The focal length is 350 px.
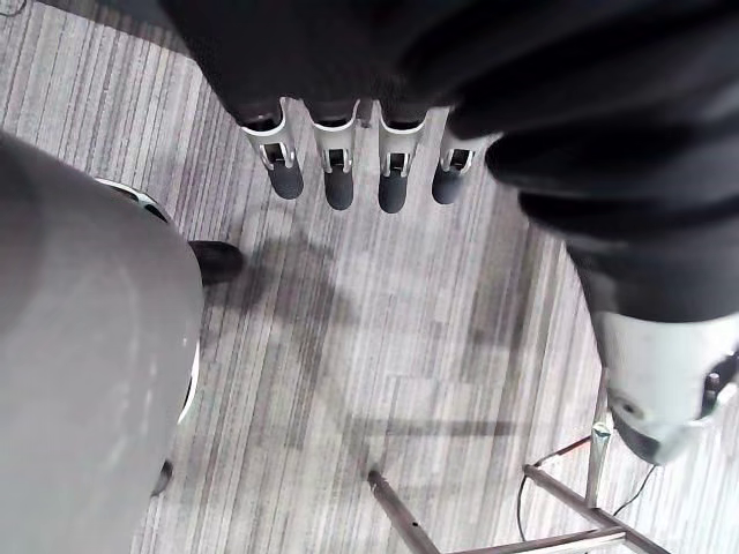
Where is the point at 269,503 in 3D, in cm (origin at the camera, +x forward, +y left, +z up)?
(60.8, 19.1, -37.4)

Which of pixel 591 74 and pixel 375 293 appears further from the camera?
pixel 375 293

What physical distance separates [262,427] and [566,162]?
64.3cm

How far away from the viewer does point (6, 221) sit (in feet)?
0.322

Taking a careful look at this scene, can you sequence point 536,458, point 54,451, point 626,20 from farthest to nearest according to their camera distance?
point 536,458 > point 54,451 > point 626,20

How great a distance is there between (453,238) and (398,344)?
0.810ft

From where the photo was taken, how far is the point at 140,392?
0.493ft

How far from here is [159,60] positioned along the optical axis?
0.536m

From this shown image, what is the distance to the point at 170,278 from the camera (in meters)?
0.165

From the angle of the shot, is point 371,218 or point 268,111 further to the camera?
point 371,218

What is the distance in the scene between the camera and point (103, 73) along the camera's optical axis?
512 mm

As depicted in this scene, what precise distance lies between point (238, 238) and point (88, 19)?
368mm

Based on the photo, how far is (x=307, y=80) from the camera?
7.3 cm

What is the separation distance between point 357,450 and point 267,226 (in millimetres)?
443

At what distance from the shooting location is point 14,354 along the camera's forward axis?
10.1 cm

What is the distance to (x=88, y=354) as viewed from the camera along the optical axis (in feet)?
0.405

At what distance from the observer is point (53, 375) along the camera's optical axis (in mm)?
112

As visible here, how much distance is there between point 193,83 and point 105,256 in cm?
56.0

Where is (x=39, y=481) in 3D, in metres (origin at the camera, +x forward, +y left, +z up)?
(0.113, 0.111, -0.064)

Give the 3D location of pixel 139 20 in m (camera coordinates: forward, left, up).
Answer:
(0.519, 0.358, 0.398)

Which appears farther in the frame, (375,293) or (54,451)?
(375,293)

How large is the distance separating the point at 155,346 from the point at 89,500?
0.200ft

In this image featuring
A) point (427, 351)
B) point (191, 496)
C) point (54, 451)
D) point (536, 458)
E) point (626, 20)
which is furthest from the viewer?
point (536, 458)
